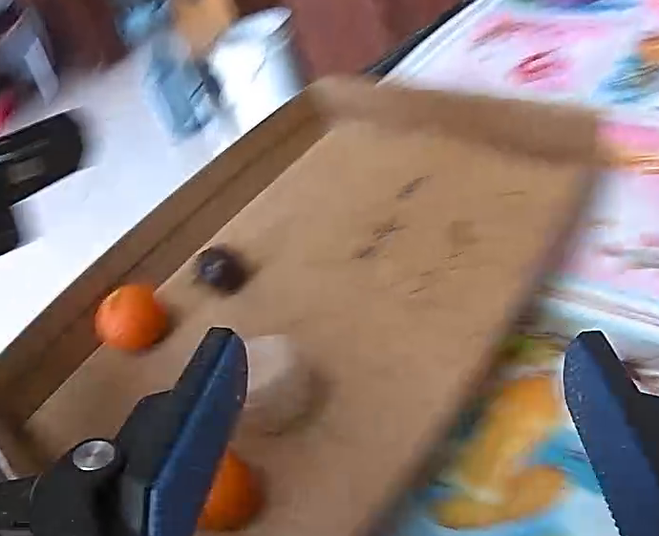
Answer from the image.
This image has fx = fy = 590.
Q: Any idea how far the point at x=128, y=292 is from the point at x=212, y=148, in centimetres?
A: approximately 195.0 cm
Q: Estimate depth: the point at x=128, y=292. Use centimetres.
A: approximately 28.3 cm
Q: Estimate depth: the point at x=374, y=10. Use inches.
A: approximately 59.3 in
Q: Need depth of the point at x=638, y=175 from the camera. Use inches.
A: approximately 10.8 in
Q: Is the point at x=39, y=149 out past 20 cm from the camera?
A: no
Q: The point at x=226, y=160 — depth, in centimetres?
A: approximately 35.4 cm
